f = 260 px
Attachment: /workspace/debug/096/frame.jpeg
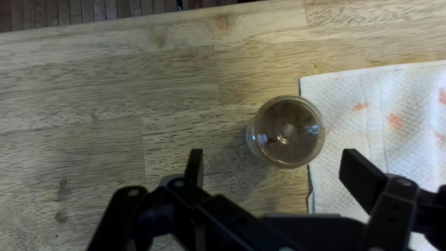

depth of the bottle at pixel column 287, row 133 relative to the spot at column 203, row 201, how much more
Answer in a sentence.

The depth of the bottle at pixel column 287, row 133 exceeds that of the spot at column 203, row 201 by 5.9 cm.

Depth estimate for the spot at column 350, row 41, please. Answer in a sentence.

Measured from the camera, the spot at column 350, row 41 is 26.2 cm away.

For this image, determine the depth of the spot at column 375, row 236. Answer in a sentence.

Seen from the camera, the spot at column 375, row 236 lies at a depth of 7.5 cm.

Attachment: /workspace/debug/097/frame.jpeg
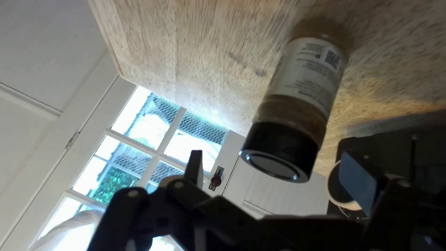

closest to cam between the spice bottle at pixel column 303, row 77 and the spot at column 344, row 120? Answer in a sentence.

Of the spot at column 344, row 120 and the spice bottle at pixel column 303, row 77, the one nearer the lens is the spice bottle at pixel column 303, row 77.

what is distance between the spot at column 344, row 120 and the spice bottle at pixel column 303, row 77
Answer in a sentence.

The spice bottle at pixel column 303, row 77 lies at a distance from the spot at column 344, row 120 of about 13.8 cm.

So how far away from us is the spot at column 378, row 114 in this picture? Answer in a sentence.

Looking through the camera, the spot at column 378, row 114 is about 23.4 cm away.

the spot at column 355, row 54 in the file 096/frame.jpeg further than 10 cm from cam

yes

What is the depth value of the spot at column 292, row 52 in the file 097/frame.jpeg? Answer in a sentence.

The z-distance from the camera to the spot at column 292, row 52 in the file 097/frame.jpeg is 16.8 cm.

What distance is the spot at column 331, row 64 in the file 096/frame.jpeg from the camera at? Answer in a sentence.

Measured from the camera, the spot at column 331, row 64 in the file 096/frame.jpeg is 26.2 cm away.

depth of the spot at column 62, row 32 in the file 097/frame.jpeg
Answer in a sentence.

The picture puts the spot at column 62, row 32 in the file 097/frame.jpeg at a depth of 169.1 cm.

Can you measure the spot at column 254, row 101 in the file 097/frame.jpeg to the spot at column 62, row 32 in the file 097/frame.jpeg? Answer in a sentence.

In the real scene, the spot at column 254, row 101 in the file 097/frame.jpeg and the spot at column 62, row 32 in the file 097/frame.jpeg are separated by 186.9 cm, point to point.

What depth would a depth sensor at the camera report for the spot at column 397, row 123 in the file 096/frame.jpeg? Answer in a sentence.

From the lens, the spot at column 397, row 123 in the file 096/frame.jpeg is about 25.1 cm away.

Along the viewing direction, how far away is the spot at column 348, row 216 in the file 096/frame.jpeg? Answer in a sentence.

The camera sees the spot at column 348, row 216 in the file 096/frame.jpeg at a depth of 24.8 cm.

